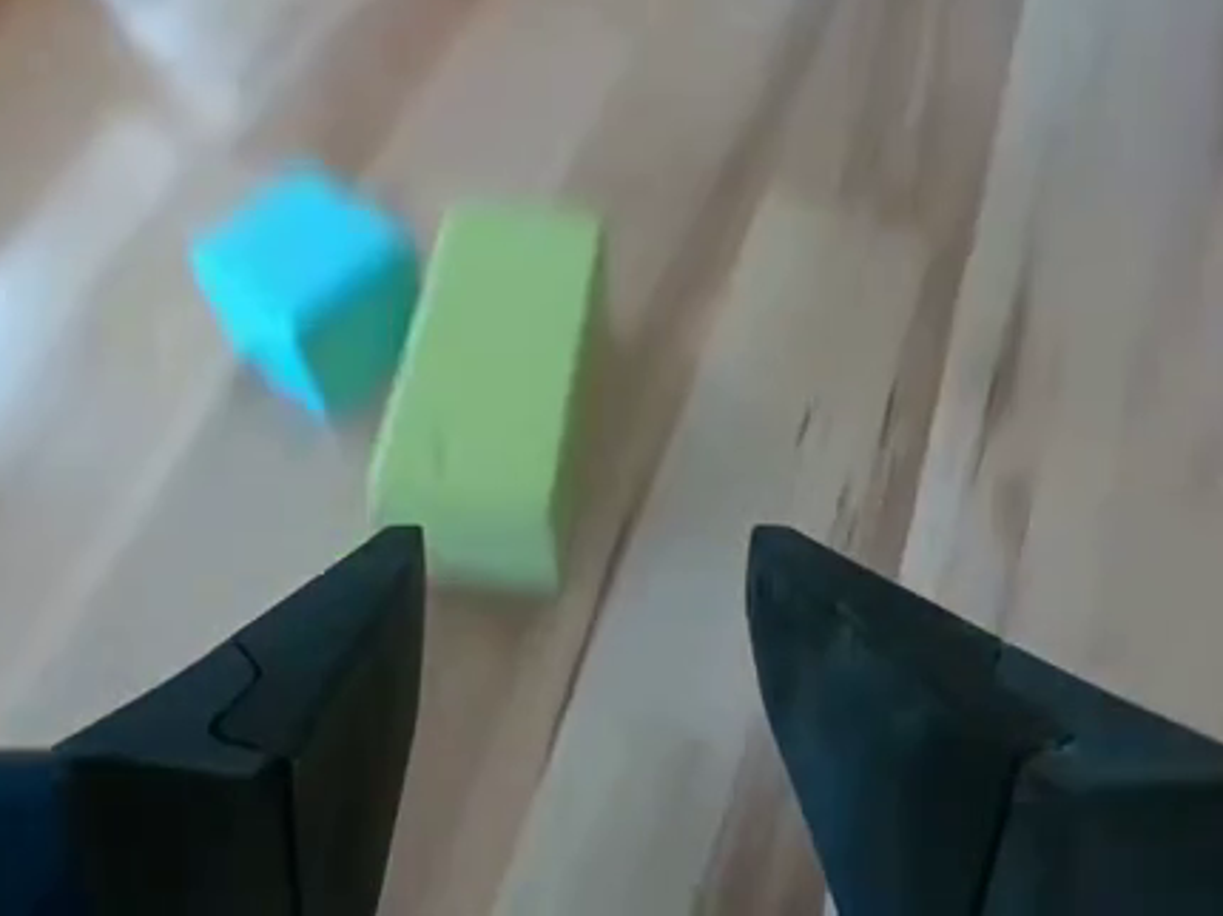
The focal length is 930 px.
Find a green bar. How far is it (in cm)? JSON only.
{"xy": [493, 433], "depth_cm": 14.3}
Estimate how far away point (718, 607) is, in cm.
15.7
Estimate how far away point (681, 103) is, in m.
0.221
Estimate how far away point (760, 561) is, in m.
0.101
